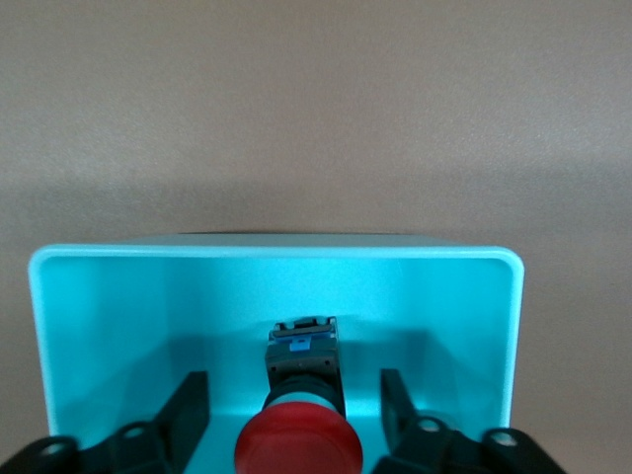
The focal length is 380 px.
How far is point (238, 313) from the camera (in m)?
0.184
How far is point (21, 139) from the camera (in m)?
0.173
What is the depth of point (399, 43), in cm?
16.4
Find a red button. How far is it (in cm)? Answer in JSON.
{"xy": [294, 436], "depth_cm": 10.6}
